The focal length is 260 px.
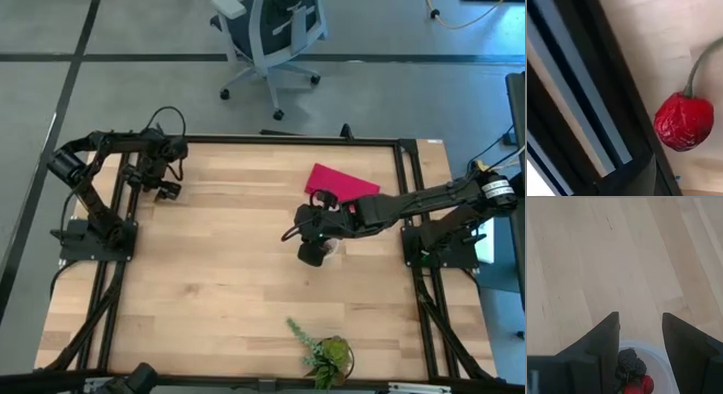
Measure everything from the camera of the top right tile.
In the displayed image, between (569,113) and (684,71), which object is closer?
(684,71)

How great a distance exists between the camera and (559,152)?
0.156 meters

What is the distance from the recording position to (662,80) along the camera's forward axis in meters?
0.104

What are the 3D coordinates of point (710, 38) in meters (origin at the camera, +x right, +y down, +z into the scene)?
(0.028, -0.020, 0.086)

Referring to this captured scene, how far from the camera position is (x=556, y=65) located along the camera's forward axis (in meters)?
0.114

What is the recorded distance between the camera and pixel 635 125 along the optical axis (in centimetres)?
11.9

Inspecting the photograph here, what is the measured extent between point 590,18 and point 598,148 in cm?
5.8

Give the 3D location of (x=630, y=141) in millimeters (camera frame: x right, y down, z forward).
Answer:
(3, 19, 117)

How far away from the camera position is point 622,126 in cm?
11.5

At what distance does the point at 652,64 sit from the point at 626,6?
0.073 ft

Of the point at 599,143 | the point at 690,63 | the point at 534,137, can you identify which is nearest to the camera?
the point at 690,63

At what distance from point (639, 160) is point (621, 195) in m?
0.021

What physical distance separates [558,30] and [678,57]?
4.4 centimetres

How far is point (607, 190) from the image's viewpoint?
74mm

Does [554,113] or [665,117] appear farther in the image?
[554,113]

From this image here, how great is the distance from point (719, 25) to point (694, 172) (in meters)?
0.072

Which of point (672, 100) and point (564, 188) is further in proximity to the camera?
point (564, 188)

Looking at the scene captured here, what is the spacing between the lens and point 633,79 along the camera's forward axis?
0.111 m

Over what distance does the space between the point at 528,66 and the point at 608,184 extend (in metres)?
0.088

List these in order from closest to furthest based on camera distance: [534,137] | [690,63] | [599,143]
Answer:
[690,63] → [599,143] → [534,137]

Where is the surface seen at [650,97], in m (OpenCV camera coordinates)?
(0.011, 0.000, 0.112)

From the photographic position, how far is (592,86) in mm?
108

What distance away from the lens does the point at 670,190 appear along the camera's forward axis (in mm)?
130
